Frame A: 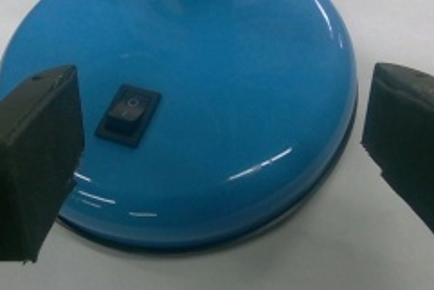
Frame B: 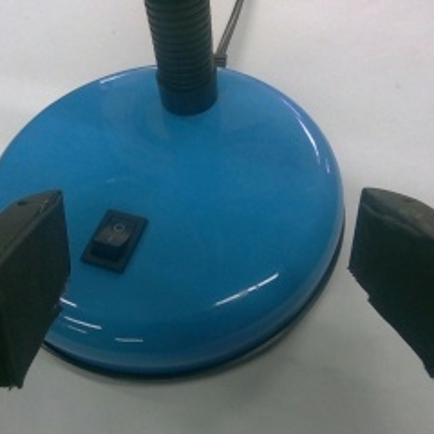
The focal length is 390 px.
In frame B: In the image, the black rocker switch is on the left.
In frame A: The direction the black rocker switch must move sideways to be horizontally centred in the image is right.
